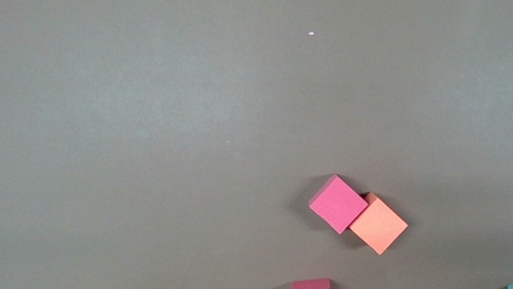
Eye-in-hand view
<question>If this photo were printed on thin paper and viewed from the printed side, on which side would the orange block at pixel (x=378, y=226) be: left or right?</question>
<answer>right</answer>
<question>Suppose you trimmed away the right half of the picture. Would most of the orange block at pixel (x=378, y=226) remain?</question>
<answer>no</answer>
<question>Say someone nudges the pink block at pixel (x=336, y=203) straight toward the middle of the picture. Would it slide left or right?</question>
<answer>left</answer>
